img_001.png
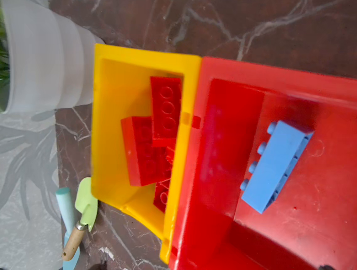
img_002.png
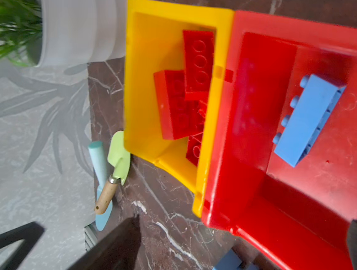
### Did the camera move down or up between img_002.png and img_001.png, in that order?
up

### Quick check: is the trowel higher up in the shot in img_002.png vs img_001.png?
yes

